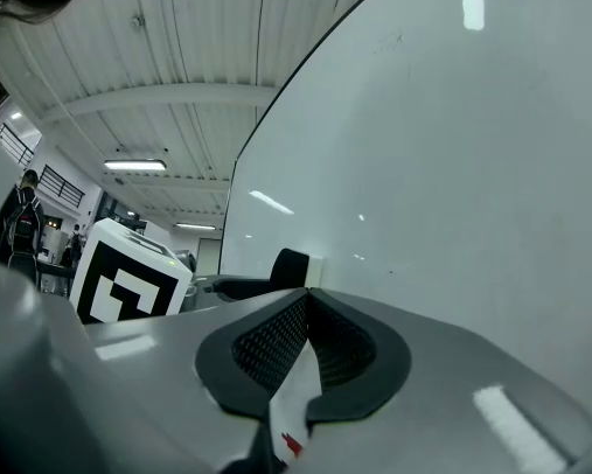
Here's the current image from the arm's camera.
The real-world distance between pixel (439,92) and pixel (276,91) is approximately 165.3 cm.
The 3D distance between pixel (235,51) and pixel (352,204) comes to 166.1 cm.
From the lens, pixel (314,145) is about 22.2 cm away.
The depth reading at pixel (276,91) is 123.1 cm.
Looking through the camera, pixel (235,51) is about 89.9 cm away.
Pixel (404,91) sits 10.9 cm from the camera.
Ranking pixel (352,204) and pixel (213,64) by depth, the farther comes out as pixel (213,64).
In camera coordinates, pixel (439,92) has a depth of 8.3 cm.
